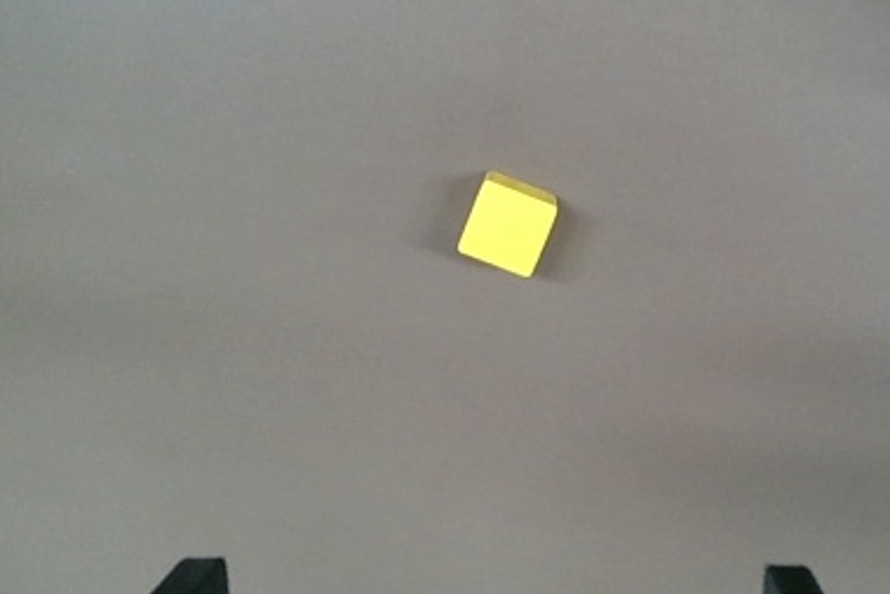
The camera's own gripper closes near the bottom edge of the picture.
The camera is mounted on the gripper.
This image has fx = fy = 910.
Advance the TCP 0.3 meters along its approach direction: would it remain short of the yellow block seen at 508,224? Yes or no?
Yes.
